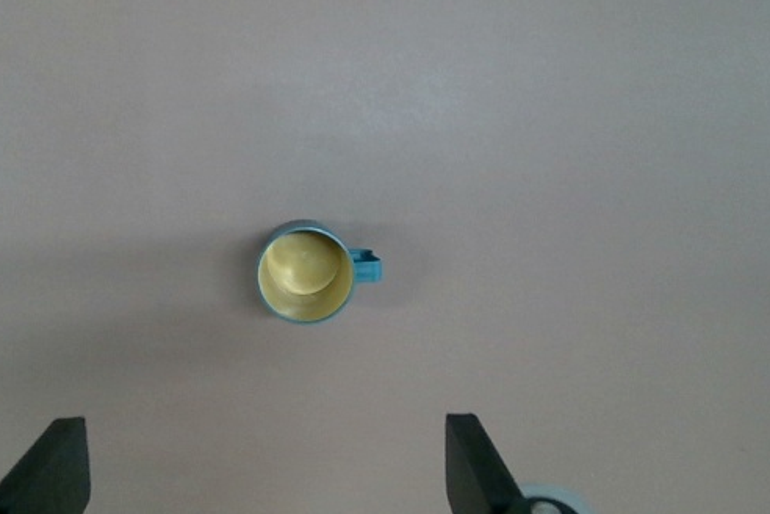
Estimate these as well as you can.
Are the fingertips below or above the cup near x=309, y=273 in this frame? below
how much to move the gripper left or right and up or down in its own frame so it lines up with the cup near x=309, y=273 1.6 cm right, then 5.8 cm down
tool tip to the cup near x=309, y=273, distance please 42.6 cm
